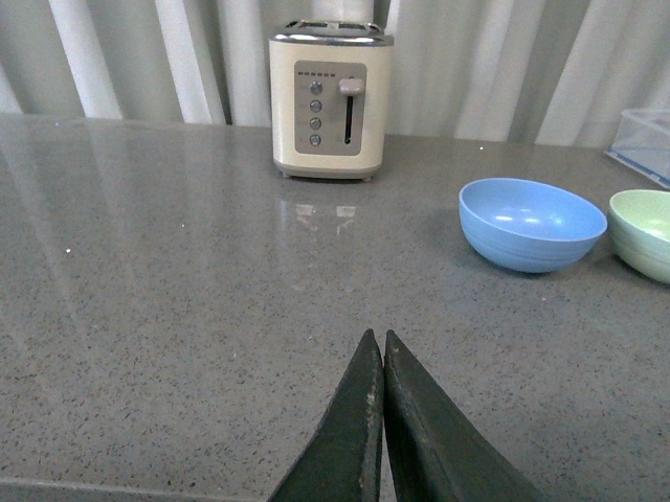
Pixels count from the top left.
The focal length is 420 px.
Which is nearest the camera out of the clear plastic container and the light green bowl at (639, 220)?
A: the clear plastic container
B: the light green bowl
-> B: the light green bowl
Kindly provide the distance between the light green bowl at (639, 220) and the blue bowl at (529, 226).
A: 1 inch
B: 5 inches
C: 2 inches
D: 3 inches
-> B: 5 inches
